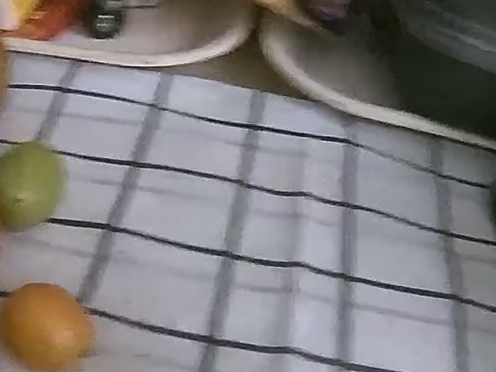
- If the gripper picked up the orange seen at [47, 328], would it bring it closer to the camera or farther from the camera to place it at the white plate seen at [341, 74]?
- farther
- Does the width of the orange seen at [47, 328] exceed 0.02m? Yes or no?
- yes
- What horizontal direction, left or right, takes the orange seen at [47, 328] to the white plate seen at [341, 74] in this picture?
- right
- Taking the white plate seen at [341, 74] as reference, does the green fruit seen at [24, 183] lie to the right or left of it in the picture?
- left
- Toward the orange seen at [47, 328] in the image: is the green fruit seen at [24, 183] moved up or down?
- down
